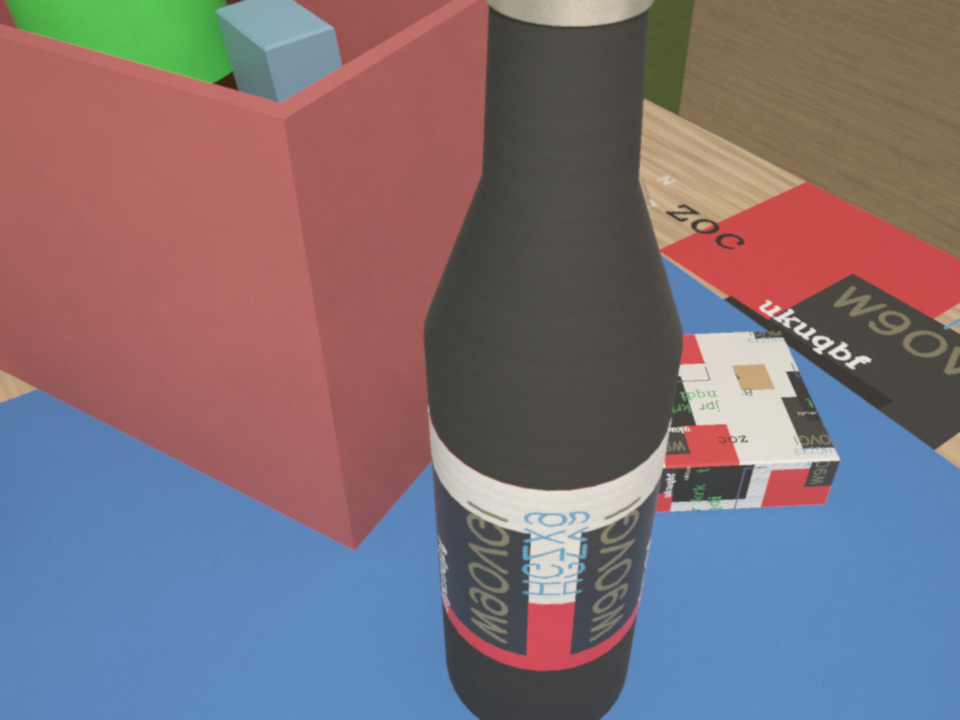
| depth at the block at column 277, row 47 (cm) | 33.7 |
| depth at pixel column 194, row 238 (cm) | 27.5 |
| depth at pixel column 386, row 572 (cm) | 32.9 |
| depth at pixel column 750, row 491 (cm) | 34.2 |
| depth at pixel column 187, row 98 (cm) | 23.9 |
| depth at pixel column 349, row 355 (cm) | 28.8 |
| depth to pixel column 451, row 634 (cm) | 27.3 |
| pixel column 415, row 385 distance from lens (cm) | 33.5 |
